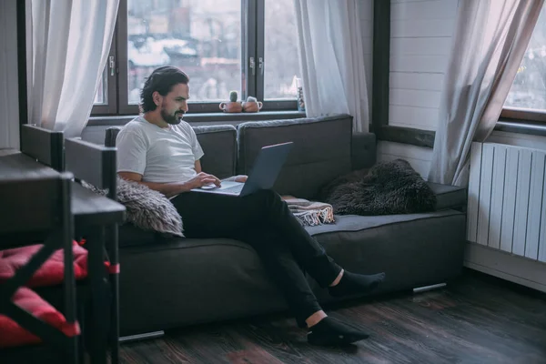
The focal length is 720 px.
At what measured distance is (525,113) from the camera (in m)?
3.68

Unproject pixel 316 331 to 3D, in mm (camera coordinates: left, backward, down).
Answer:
(-175, -2906, 607)

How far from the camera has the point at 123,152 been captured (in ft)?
10.1

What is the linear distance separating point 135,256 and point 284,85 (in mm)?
1994

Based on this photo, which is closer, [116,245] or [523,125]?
[116,245]

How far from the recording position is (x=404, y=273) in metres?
3.56

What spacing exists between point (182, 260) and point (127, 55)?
1.44 m

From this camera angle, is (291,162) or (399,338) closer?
(399,338)

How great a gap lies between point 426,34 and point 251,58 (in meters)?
1.04

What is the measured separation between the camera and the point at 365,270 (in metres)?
3.43

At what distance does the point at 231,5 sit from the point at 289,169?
1.10 meters

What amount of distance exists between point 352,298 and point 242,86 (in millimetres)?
1559

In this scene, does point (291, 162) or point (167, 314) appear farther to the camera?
point (291, 162)

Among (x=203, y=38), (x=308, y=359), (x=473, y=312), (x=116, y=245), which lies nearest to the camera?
(x=116, y=245)

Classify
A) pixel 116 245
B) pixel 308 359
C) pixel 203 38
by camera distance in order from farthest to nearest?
pixel 203 38 → pixel 308 359 → pixel 116 245

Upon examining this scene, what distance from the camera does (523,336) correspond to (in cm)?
307

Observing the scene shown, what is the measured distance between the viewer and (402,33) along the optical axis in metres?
4.39

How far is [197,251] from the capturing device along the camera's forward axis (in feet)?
9.80

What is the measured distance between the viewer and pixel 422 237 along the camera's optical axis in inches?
142

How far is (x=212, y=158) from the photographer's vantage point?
362 centimetres

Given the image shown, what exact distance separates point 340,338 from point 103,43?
6.01 ft

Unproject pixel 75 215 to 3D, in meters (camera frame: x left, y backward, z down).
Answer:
(0.47, -1.70, 0.08)

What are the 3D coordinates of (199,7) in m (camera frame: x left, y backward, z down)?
(0.42, -4.13, -1.01)
